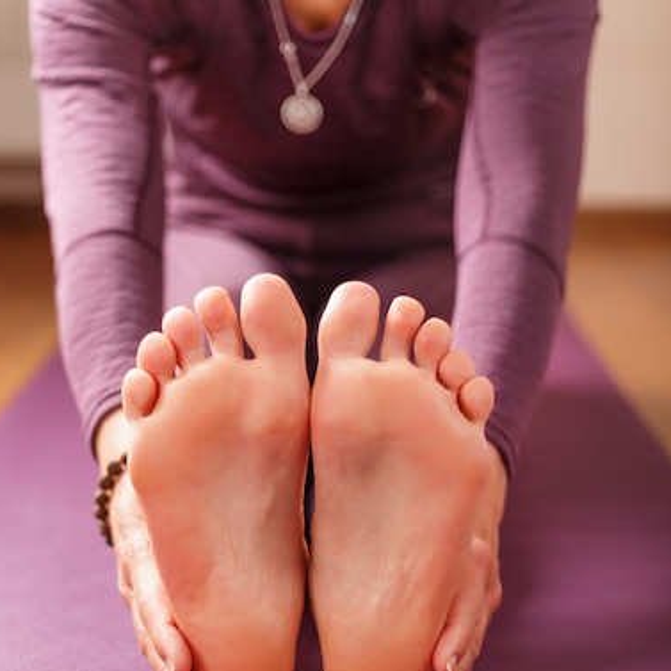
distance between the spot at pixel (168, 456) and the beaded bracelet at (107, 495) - 0.15 m.
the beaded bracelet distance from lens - 1.28 m.
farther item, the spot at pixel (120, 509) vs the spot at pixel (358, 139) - The spot at pixel (358, 139).
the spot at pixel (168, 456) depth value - 1.13 m.
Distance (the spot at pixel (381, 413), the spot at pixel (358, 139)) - 0.49 m.
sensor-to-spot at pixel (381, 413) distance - 1.13 m.
